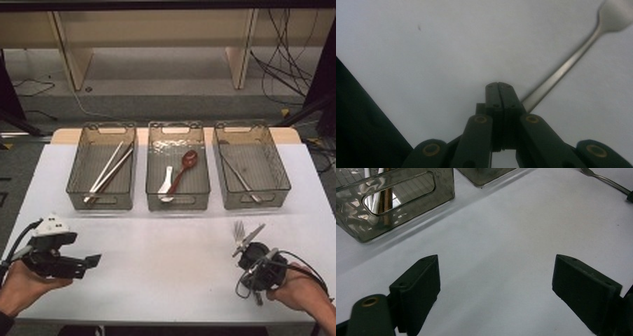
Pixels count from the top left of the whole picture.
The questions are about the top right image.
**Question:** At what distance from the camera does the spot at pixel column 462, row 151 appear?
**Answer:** The camera is separated from the spot at pixel column 462, row 151 by 5 cm.

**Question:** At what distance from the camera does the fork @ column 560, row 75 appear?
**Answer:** The camera is separated from the fork @ column 560, row 75 by 11 cm.

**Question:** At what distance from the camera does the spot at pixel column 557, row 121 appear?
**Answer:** The camera is separated from the spot at pixel column 557, row 121 by 11 cm.

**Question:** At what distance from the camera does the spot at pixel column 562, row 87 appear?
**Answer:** The camera is separated from the spot at pixel column 562, row 87 by 11 cm.

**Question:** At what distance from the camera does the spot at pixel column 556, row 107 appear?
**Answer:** The camera is separated from the spot at pixel column 556, row 107 by 11 cm.

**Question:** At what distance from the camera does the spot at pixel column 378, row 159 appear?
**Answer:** The camera is separated from the spot at pixel column 378, row 159 by 12 cm.

